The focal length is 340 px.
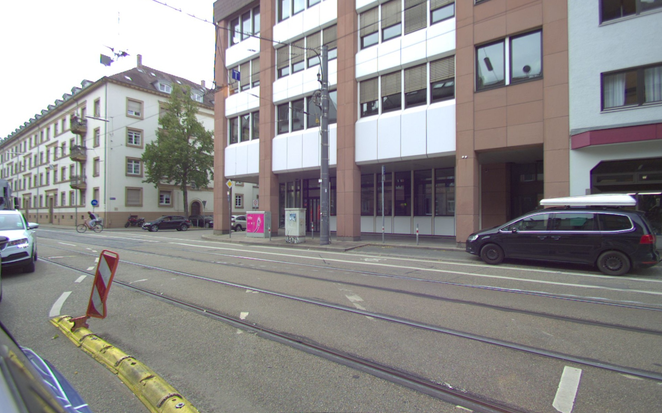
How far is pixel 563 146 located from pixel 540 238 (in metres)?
3.87

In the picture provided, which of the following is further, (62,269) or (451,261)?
(451,261)

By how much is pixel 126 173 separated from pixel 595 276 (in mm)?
40557

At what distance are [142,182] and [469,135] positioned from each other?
3265 centimetres

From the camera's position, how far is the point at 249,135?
2674cm

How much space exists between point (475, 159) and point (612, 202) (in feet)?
16.5

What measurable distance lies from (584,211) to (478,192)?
4.52 meters

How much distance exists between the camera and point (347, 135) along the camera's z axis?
17049 mm

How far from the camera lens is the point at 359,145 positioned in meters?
16.8

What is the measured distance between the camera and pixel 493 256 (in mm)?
10777

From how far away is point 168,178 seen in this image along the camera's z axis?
36.1m

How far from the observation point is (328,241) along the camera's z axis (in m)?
15.8

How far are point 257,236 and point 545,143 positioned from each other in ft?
48.2

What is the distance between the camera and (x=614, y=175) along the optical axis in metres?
14.0

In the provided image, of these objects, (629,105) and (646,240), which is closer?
(646,240)

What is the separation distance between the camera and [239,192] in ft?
163

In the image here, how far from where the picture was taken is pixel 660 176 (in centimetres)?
1316

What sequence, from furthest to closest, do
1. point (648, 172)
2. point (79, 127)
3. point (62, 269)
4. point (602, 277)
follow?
point (79, 127) → point (648, 172) → point (62, 269) → point (602, 277)

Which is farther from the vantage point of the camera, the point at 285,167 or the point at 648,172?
the point at 285,167

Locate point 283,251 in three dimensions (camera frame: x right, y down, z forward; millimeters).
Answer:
(-1986, 1837, 14217)

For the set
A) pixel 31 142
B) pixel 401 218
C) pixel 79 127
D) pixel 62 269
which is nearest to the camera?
pixel 62 269

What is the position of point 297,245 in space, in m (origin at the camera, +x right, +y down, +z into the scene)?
(-1.58, 1.79, 16.20)

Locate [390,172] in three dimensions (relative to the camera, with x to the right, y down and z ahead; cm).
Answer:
(348, -192, 2019)
